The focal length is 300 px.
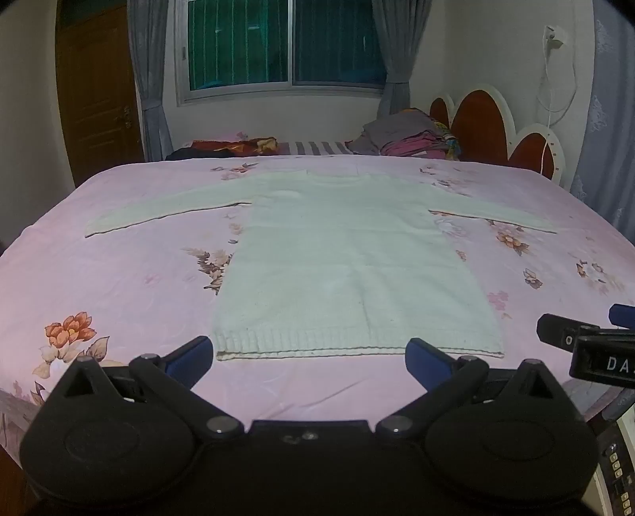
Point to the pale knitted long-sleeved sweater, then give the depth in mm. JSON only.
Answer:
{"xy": [349, 262], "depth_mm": 434}

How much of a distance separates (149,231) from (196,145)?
1467 mm

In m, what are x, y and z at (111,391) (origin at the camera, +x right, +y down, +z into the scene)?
(-0.055, 0.034, 0.063)

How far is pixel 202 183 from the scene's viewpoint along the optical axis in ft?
2.251

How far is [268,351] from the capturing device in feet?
0.991

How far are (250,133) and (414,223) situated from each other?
75.99 inches

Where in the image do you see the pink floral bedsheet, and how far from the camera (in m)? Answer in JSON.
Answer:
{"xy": [119, 278], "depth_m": 0.380}

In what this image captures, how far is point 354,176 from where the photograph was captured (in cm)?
73.2

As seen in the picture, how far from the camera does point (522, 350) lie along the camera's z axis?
0.296 metres

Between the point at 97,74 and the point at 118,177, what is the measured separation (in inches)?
73.27

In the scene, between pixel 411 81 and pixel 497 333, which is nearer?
pixel 497 333

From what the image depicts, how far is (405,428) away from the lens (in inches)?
2.26

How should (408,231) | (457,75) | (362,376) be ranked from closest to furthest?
(362,376)
(408,231)
(457,75)

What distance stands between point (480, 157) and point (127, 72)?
8.526 feet

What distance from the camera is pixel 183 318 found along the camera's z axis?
0.330 m

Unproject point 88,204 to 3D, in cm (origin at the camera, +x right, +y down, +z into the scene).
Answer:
(-58.0, -17.0, 59.2)

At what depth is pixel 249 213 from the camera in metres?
0.553

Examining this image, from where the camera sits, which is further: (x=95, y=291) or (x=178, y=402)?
(x=95, y=291)

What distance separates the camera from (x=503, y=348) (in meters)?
0.301
